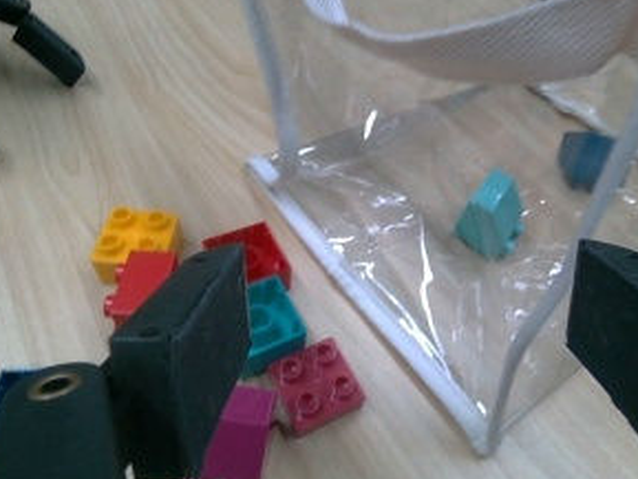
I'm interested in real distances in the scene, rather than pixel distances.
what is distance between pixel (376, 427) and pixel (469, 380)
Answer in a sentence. The real-world distance between pixel (376, 427) and pixel (469, 380) is approximately 1.9 inches.
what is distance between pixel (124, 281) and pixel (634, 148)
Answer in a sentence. The real-world distance between pixel (124, 281) and pixel (634, 148) is approximately 7.3 inches.
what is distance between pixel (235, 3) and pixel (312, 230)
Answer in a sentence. The real-world distance between pixel (235, 3) and pixel (312, 230) is approximately 10.2 inches.
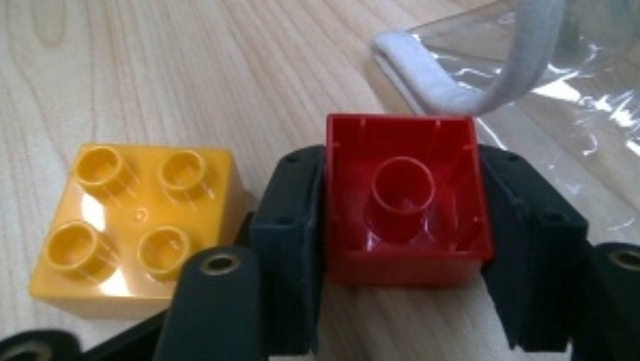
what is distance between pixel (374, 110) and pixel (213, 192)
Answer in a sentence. The real-world distance between pixel (374, 110) and pixel (213, 192) is approximately 2.1 inches.
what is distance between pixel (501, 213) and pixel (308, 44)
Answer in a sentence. The real-world distance between pixel (501, 213) and pixel (308, 44) is approximately 3.3 inches.
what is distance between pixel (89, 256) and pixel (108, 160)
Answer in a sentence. The real-world distance between pixel (89, 256) and pixel (108, 160) is approximately 0.8 inches.
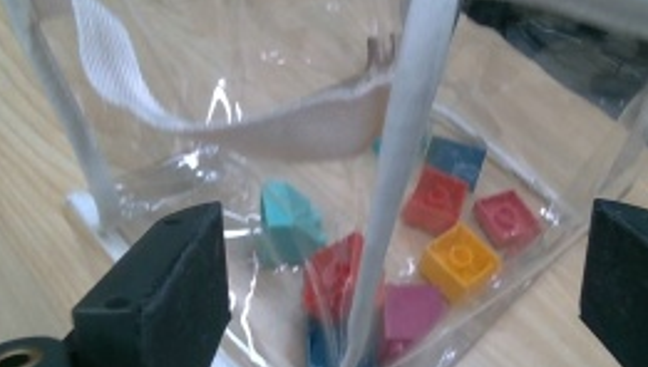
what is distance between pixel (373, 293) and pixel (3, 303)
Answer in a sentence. The real-world distance between pixel (373, 293) and pixel (3, 303) is approximately 7.6 inches.
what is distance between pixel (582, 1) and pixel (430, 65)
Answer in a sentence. The real-world distance between pixel (582, 1) and pixel (430, 65) is approximately 1.4 inches.
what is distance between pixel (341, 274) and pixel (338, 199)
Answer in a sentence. The real-world distance between pixel (341, 274) and pixel (338, 199) is approximately 2.8 inches.
